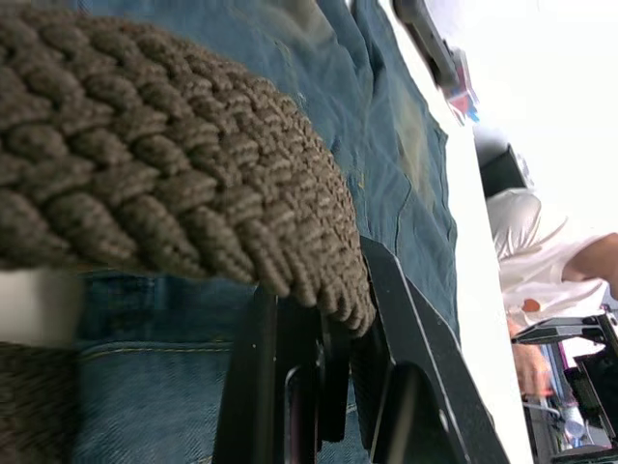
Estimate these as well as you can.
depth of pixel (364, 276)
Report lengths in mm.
68 mm
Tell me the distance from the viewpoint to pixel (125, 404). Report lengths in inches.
4.5 in
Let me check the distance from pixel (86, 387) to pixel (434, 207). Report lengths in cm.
38.5 cm
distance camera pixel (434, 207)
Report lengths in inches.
16.8 in
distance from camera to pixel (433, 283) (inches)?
14.3 in
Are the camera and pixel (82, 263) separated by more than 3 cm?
yes
